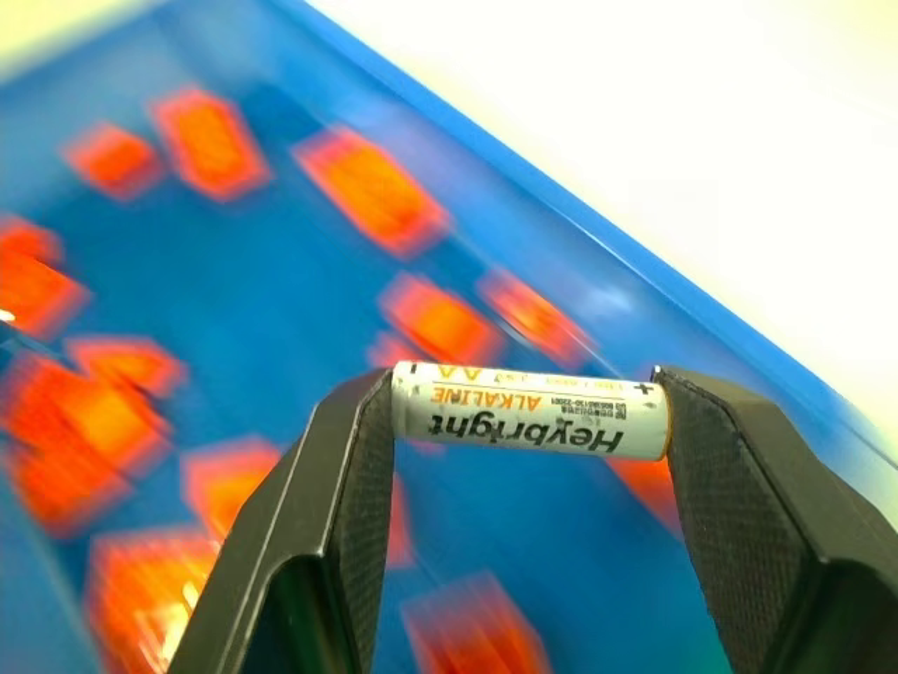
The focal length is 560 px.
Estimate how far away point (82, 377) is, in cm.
21.7
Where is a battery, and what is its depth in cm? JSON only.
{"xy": [529, 407], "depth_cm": 9.4}
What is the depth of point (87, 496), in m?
0.195
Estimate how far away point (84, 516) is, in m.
0.192
